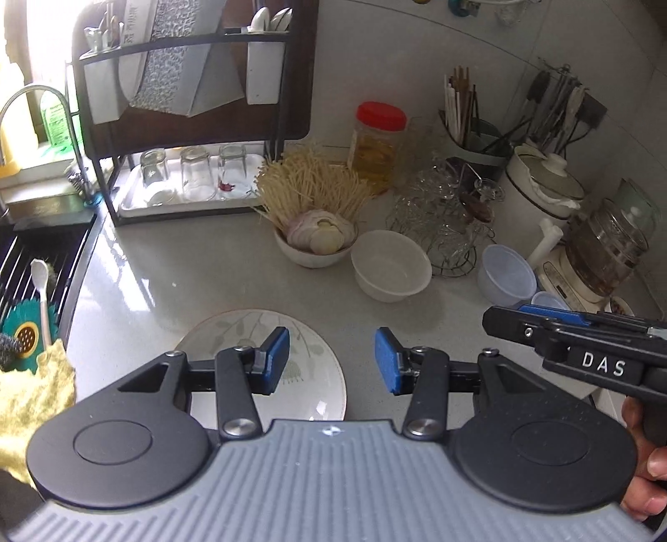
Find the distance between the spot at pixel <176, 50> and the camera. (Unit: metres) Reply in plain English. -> The distance between the lens and the spot at pixel <176, 50> is 0.279 meters.
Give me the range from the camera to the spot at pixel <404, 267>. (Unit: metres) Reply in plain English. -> The scene depth at the spot at pixel <404, 267> is 0.481 meters.
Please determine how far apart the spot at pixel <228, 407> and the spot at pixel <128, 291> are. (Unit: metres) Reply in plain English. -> The direct distance between the spot at pixel <228, 407> and the spot at pixel <128, 291> works out to 0.402 meters.
